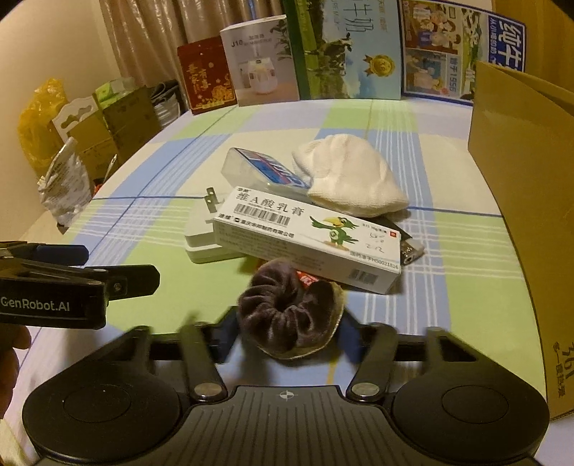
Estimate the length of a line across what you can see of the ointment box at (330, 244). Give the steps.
Actual size: about 12.7 cm
Opposite edges: (217, 211), (401, 266)
Size in the image = sqrt((401 - 217)^2 + (266 - 211)^2) = 192 px
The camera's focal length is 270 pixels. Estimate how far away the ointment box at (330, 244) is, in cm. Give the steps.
Distance from the camera = focal length * actual size / size in the image = 270 * 12.7 / 192 = 17.9 cm
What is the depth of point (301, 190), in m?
0.22
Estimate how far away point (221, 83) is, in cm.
49.2
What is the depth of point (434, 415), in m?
0.04
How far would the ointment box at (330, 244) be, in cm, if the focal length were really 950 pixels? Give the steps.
Distance from the camera = focal length * actual size / size in the image = 950 * 12.7 / 192 = 62.8 cm
